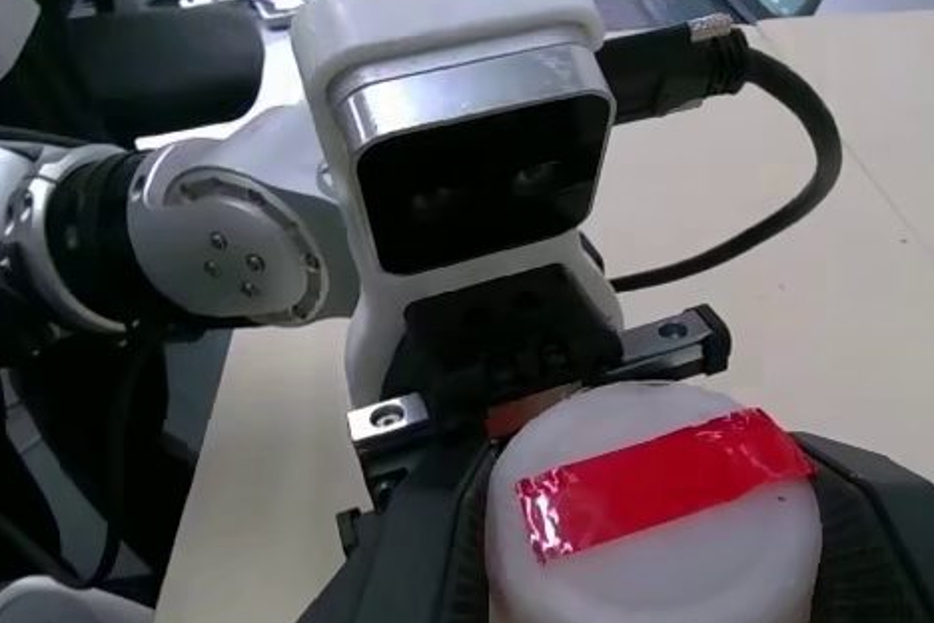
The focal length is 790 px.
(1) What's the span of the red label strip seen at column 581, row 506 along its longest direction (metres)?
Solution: around 0.030 m
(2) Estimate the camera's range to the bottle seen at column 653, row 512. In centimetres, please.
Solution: It's about 8.1 cm away.
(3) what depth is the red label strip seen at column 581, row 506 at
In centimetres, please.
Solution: About 8.1 cm from the camera.
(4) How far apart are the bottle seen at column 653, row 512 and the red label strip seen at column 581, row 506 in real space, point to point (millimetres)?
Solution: I'd say 7 mm.
